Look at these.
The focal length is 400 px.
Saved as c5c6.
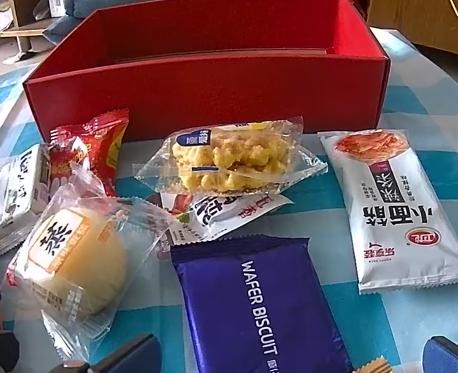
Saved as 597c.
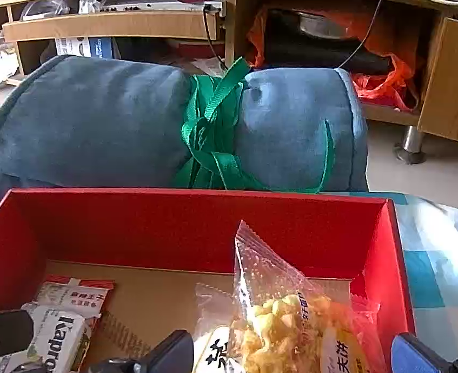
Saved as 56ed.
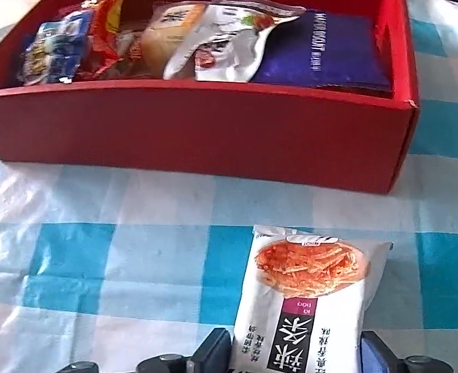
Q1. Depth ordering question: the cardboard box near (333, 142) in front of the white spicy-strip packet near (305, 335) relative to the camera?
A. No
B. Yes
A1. A.

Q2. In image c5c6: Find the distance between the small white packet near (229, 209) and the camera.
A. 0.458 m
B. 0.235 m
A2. B.

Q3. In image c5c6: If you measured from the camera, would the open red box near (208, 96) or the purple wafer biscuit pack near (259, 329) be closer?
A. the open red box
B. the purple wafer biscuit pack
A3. B.

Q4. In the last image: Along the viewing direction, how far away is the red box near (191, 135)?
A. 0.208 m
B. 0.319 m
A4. A.

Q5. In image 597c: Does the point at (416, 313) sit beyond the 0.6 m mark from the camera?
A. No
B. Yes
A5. A.

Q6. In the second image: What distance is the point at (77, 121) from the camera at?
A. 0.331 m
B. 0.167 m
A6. A.

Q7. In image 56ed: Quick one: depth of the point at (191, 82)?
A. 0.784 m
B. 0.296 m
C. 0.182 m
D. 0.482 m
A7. C.

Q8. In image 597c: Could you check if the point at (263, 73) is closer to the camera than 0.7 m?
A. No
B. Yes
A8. B.

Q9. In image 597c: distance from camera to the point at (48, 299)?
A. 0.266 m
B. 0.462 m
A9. A.

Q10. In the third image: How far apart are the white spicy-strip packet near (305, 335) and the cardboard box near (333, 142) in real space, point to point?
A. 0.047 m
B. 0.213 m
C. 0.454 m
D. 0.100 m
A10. D.

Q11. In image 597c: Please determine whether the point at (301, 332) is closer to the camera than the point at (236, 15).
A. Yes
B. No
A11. A.

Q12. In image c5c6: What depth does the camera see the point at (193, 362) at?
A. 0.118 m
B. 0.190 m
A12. B.

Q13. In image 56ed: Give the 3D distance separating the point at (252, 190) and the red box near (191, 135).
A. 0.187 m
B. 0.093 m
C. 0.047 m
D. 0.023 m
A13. C.

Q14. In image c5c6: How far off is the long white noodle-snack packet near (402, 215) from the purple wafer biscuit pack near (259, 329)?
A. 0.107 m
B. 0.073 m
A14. A.

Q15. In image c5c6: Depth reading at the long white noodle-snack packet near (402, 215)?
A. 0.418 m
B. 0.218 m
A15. B.

